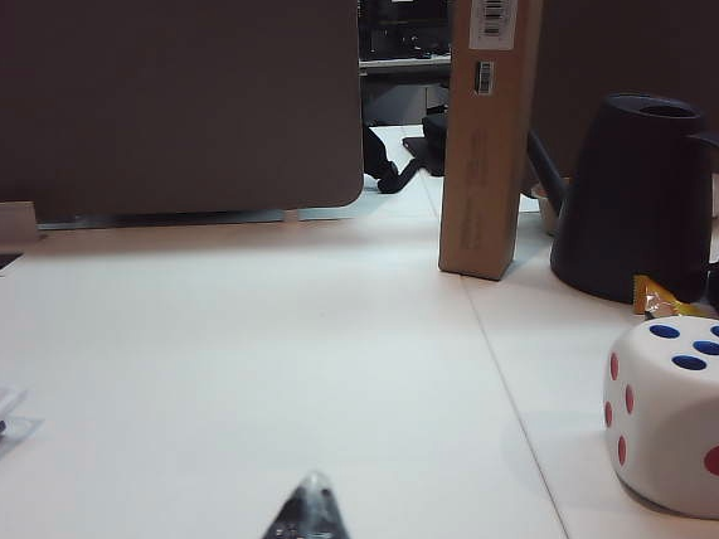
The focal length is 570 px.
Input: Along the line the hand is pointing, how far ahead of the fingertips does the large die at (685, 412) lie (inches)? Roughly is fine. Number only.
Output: 6
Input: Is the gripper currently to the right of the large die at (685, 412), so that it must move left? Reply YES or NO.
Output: NO
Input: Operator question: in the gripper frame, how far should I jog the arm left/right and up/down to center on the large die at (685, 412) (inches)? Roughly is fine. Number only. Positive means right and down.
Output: [7, 5]
